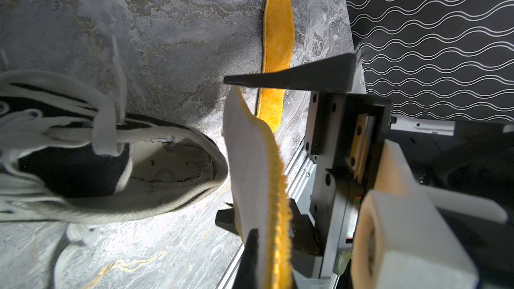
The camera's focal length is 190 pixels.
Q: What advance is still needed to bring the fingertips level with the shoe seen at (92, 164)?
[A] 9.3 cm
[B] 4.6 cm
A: B
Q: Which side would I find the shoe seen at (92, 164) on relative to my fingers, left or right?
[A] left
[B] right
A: A
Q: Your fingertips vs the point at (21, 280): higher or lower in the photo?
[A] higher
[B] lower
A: A
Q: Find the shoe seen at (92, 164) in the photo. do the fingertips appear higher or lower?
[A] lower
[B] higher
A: A
